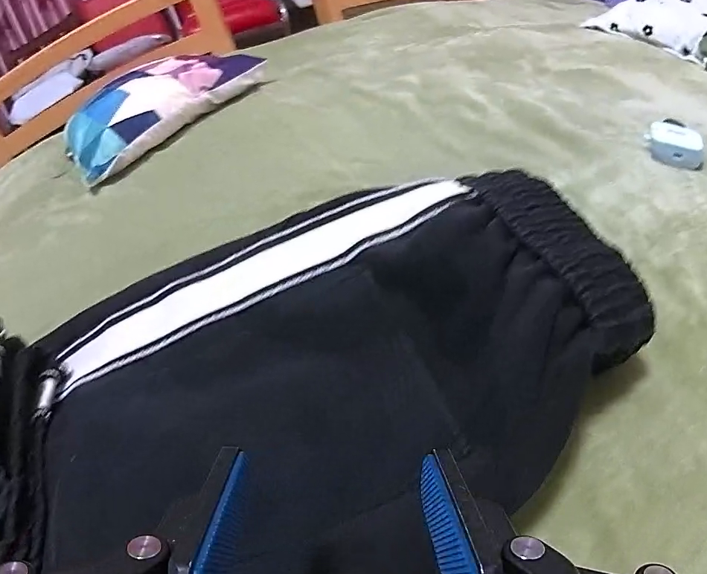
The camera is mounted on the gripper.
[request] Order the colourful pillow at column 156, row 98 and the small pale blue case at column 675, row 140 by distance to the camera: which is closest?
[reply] the small pale blue case
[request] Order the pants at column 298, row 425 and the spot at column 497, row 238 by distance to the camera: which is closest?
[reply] the pants at column 298, row 425
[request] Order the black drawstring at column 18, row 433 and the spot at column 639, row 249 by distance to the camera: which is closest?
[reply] the black drawstring at column 18, row 433
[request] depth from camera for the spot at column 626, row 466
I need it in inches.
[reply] 7.1 inches
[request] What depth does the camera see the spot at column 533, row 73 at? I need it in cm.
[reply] 56.6 centimeters
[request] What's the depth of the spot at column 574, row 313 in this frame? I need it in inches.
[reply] 8.1 inches
